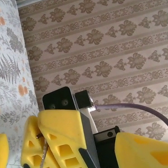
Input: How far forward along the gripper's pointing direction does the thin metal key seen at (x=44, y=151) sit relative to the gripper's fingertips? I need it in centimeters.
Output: 2.3 cm.
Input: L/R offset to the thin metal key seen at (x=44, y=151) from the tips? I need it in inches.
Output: 0.5 in to the left.
